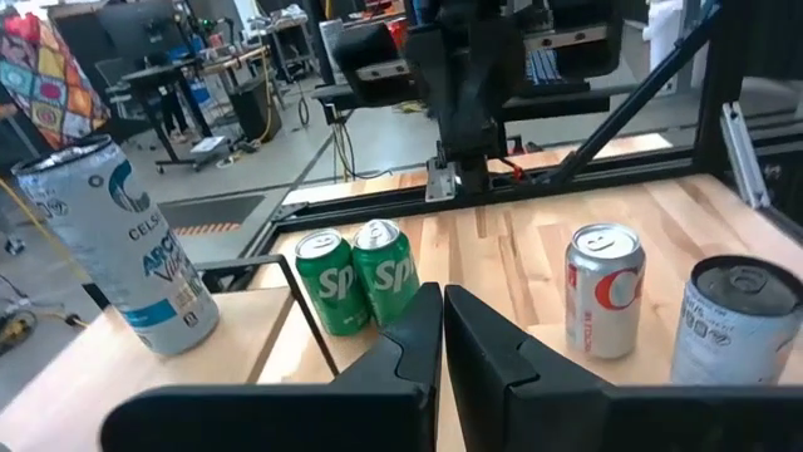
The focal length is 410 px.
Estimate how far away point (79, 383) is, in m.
0.303
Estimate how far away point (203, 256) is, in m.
2.469
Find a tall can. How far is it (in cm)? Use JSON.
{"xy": [606, 258], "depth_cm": 33.4}
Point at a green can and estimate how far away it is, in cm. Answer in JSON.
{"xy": [324, 268], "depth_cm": 43.3}
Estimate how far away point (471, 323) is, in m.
0.079
